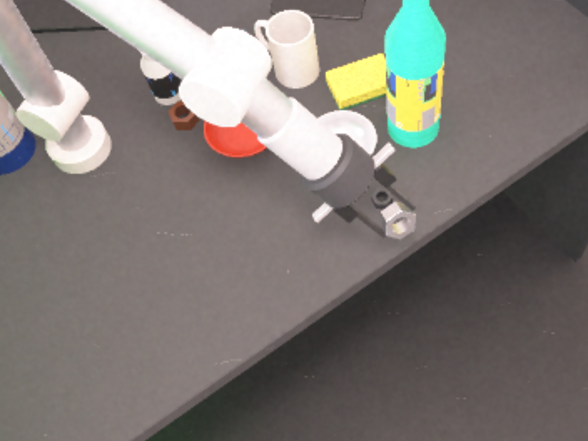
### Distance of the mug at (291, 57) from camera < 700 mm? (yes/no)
No

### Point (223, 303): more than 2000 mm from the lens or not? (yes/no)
No

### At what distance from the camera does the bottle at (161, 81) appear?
It's roughly 1088 mm from the lens.

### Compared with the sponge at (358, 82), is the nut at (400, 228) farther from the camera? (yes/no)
No

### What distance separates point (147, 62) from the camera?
1067 mm or so.

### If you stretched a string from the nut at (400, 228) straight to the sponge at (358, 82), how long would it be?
I'd say 286 mm.

